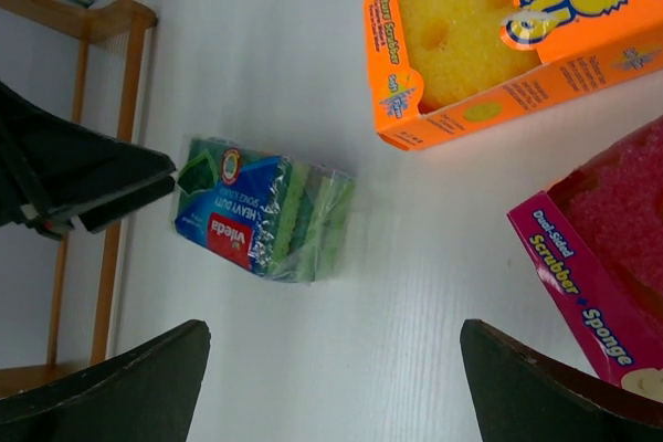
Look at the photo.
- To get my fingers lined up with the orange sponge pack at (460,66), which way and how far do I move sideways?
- right: 6.0 cm
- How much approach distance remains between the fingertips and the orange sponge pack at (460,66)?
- about 12.4 cm
